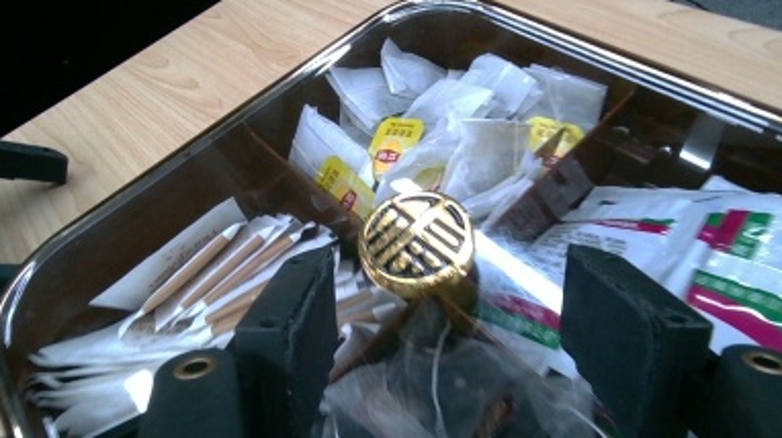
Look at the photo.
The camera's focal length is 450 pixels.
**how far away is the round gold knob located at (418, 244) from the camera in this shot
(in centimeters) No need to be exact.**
13 centimeters

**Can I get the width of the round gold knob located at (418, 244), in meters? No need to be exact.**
0.03 meters

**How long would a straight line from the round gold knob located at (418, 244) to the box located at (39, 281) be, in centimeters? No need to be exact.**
15 centimeters

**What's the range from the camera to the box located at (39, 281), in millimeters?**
172 millimeters

